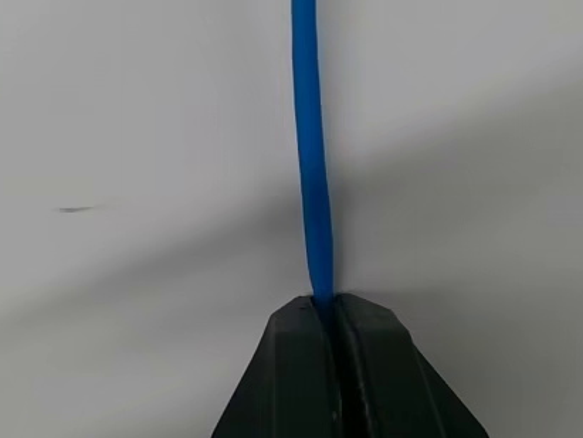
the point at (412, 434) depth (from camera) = 0.063 m
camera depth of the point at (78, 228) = 0.118 m
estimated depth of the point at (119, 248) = 0.115 m
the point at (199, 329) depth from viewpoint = 0.108 m
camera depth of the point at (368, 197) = 0.106 m
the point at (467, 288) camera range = 0.104 m
